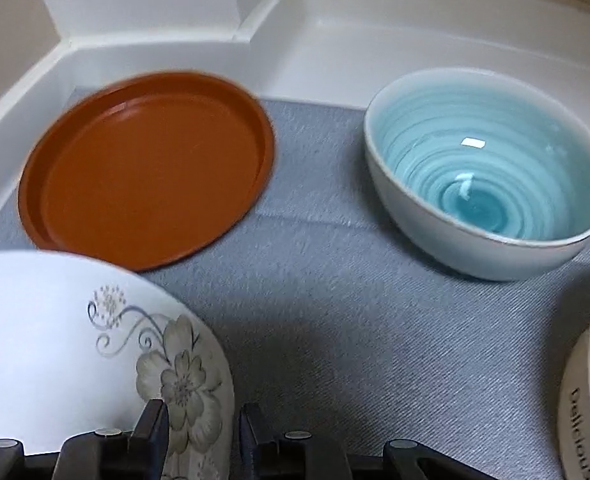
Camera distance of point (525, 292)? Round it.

20 cm

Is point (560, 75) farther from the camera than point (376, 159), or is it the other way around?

point (560, 75)

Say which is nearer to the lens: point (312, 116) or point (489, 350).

point (489, 350)

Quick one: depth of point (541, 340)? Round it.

19 cm

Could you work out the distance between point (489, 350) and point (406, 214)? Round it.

7 cm

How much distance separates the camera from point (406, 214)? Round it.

19 cm

